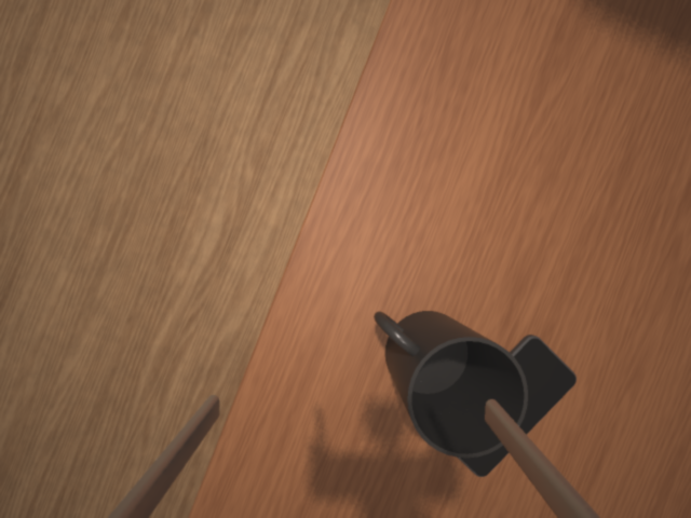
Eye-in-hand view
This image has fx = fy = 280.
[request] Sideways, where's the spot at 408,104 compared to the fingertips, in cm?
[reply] 6.3 cm to the right
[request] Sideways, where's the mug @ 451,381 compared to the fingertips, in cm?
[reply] 11.0 cm to the right
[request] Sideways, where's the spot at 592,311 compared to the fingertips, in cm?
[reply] 26.6 cm to the right
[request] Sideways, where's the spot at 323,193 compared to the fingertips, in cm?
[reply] 2.6 cm to the left
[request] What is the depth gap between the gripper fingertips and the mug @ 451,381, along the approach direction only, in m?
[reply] 0.189 m
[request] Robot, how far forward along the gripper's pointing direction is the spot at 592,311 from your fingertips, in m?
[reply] 0.204 m
